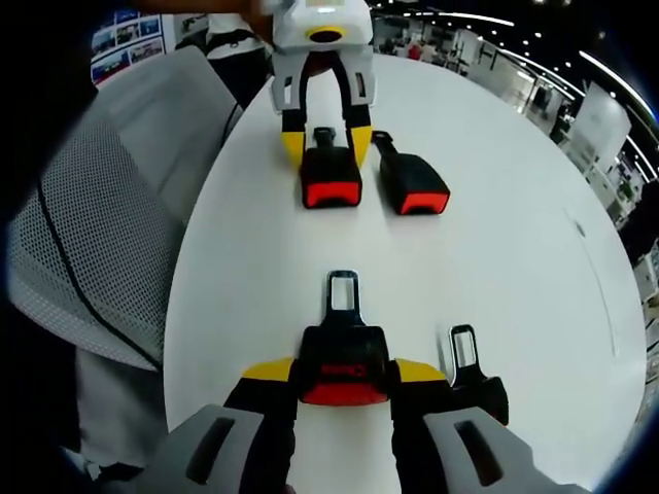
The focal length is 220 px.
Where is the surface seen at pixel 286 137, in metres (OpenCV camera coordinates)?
(-0.047, -0.113, 0.183)

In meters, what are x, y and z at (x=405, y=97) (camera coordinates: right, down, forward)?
(0.161, -0.368, 0.392)

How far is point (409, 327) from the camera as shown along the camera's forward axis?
14.3cm

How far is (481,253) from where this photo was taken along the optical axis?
17.7 cm

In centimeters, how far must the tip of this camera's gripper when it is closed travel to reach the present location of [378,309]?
4.3

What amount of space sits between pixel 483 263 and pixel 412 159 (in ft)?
0.412

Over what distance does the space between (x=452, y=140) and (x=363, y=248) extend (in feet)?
0.911

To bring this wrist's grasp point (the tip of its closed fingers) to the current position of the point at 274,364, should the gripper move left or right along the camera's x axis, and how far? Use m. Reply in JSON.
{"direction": "left", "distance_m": 0.033}

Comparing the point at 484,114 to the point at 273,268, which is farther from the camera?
the point at 484,114

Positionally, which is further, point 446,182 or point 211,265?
point 446,182

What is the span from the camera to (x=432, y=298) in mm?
154

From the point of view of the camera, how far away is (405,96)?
399 mm

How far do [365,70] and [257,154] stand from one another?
16.3cm

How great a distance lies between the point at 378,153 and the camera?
0.245 meters

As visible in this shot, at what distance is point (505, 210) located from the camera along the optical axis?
0.212 meters

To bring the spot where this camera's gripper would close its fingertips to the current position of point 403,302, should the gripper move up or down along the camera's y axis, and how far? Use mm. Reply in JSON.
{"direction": "up", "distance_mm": 28}

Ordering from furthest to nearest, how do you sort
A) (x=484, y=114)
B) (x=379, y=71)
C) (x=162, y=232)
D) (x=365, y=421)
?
(x=379, y=71) → (x=484, y=114) → (x=162, y=232) → (x=365, y=421)

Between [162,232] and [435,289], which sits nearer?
[435,289]

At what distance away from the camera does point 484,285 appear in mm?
160

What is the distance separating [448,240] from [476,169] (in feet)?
0.534

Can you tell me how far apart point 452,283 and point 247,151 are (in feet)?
0.913

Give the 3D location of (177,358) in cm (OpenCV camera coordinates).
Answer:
(-12.1, 7.9, 12.1)

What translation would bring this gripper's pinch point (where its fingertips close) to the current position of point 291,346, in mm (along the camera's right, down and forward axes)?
(-33, -1, 10)

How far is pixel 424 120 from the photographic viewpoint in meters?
0.321

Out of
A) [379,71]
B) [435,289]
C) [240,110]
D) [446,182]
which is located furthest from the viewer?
[379,71]

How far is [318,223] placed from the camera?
0.187 meters

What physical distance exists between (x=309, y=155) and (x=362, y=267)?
0.116 metres
